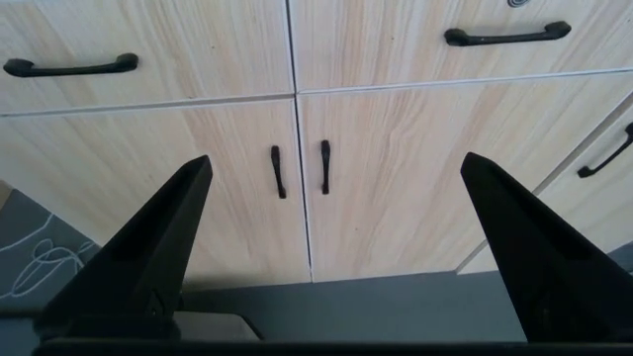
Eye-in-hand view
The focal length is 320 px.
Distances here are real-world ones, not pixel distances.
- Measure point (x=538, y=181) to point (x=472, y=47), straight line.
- about 42.6 centimetres
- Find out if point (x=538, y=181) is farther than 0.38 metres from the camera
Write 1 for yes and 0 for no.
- 1
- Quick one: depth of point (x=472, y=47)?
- about 31.6 centimetres
